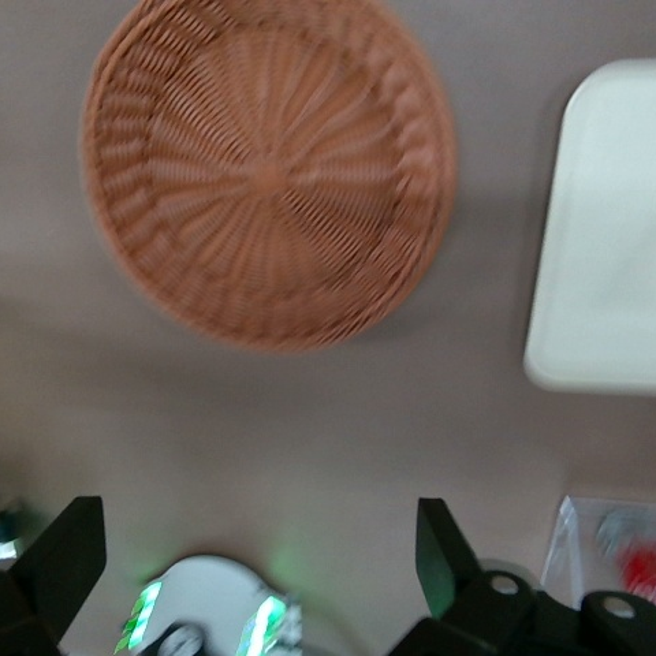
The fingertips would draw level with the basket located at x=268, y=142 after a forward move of 30.4 centimetres.
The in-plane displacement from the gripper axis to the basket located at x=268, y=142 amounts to 1.6 centimetres left and 16.3 centimetres up.
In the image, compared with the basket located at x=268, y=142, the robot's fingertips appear lower.
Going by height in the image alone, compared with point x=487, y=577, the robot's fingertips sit higher.
